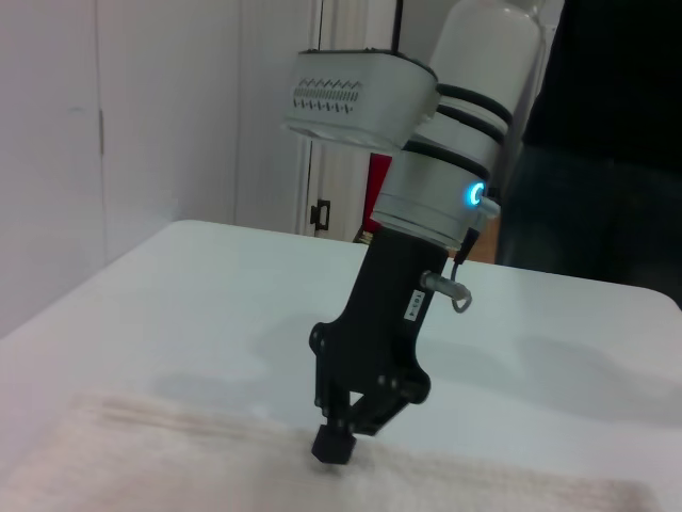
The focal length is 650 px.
What's the depth of the surface at [152, 178] in this frame (millimeters)? Reply in plain English.
Depth: 754 mm.

depth of the cloth located at [161, 460]
Answer in millimeters. Reply in plain English.
Estimated at 397 mm.

checking depth order, the surface at [594, 405] or the surface at [227, 460] nearer the camera? Reply in plain English.
Should be the surface at [227, 460].

What's the range from the camera to the surface at [159, 456] (millimeters)? Reply in plain English.
400 mm from the camera.

Give me the depth of the surface at [205, 409]. Answer in millimeters. Reply in plain English.
Approximately 449 mm.

What's the z-distance of the surface at [248, 397] from the camera (millimeters)? Reply in plain English.
467 mm from the camera.

In the actual world, the surface at [248, 397] is how far from the surface at [594, 405] (millimeters)? Reply in plain English.
Roughly 265 mm in a straight line.

Find the depth of the surface at [125, 352]. Answer in millimeters. Reply in plain English.
Close to 512 mm.

